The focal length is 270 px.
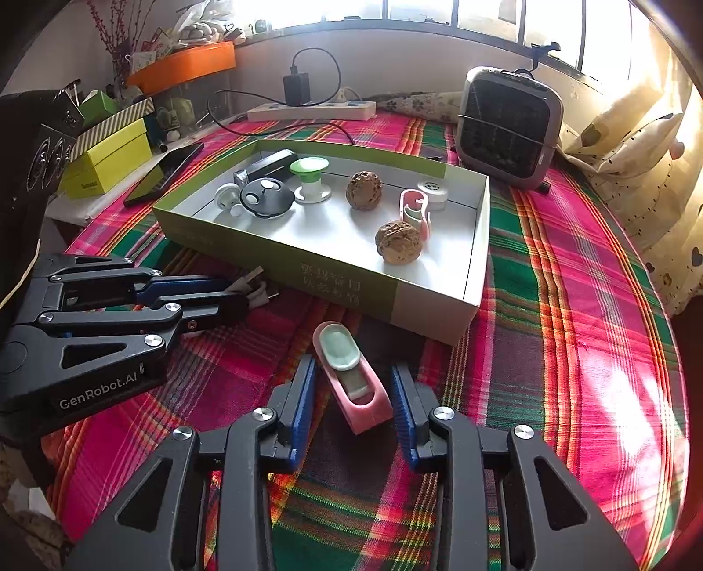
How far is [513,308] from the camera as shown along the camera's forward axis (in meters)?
0.148

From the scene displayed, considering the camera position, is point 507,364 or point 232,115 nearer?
point 507,364

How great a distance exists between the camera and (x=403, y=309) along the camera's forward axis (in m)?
0.127

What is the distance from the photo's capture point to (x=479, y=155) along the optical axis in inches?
9.98

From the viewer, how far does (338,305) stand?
0.488ft

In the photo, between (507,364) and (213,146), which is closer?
(507,364)

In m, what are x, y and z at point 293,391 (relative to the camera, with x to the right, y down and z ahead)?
(-0.020, 0.035, 0.091)

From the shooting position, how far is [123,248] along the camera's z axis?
200 mm

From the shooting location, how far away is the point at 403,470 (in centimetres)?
9.6

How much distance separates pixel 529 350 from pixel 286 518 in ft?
0.497

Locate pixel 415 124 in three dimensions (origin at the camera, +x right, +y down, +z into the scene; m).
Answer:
(0.117, -0.304, 0.403)

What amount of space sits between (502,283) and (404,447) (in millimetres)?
131

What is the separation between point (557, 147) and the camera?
12.45 inches

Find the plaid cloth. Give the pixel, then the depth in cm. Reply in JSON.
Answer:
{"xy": [571, 308], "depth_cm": 14.6}

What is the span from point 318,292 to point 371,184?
98mm

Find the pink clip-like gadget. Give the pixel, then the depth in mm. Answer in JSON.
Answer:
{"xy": [352, 382], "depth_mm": 107}

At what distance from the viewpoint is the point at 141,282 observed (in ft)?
0.380

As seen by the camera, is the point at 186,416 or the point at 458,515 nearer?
the point at 458,515

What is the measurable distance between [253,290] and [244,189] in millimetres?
97
